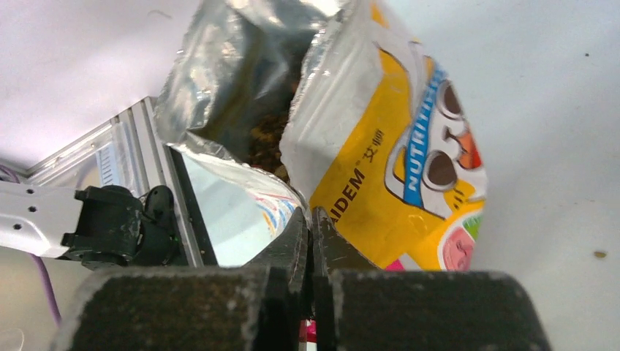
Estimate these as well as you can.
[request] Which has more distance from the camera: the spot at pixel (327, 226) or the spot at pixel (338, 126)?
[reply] spot at pixel (338, 126)
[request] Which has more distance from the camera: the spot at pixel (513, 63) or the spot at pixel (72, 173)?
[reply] spot at pixel (72, 173)
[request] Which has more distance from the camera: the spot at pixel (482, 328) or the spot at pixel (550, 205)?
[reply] spot at pixel (550, 205)
